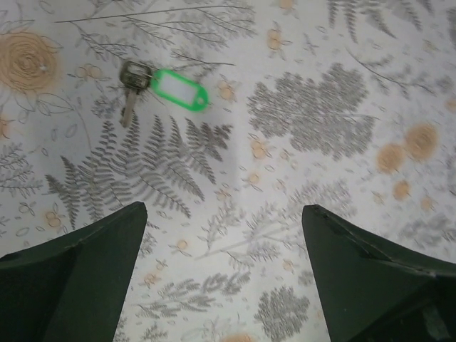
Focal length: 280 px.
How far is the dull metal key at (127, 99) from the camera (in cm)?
22.1
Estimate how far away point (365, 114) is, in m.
0.27
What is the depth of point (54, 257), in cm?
7.4
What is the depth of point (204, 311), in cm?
26.4
